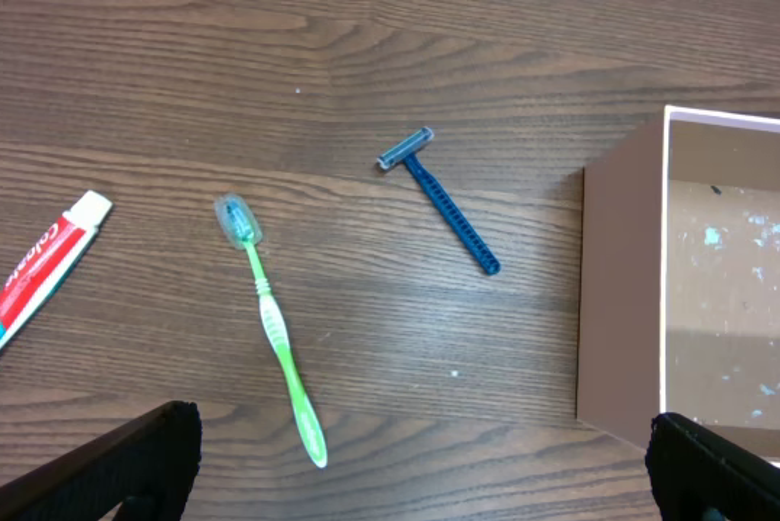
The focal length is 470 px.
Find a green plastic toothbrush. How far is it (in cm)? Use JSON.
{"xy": [235, 215], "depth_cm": 30.2}
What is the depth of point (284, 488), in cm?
30.4
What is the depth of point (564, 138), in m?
0.357
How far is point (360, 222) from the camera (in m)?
0.333
